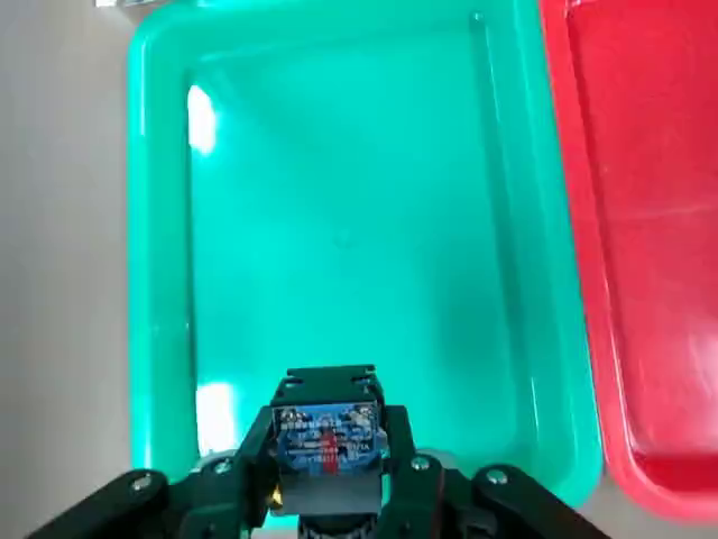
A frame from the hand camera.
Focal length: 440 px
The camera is 0.277 meters above the tabletop.
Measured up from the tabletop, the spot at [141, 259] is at 0.026 meters.
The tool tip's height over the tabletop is 0.118 meters.
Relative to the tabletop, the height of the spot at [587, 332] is 0.029 meters.
